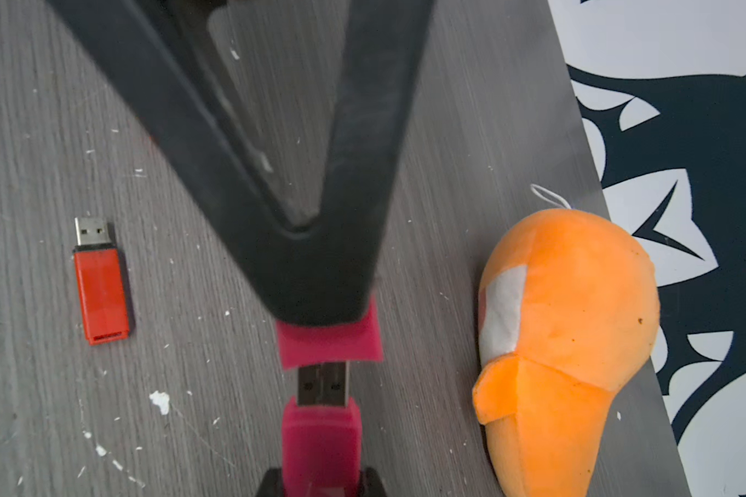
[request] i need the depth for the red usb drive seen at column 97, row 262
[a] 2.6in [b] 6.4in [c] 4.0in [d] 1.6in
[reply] b
